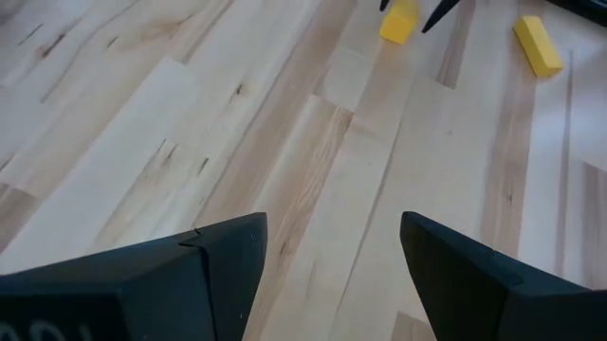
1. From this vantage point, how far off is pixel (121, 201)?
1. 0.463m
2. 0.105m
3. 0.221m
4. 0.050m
3
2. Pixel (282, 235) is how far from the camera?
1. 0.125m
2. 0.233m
2
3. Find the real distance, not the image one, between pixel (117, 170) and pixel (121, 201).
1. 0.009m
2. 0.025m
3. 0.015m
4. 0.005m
2
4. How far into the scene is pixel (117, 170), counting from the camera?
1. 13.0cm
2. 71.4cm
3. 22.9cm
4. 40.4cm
3
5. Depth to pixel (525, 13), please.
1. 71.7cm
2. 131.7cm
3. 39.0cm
3
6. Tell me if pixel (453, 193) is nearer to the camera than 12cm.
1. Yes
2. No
2
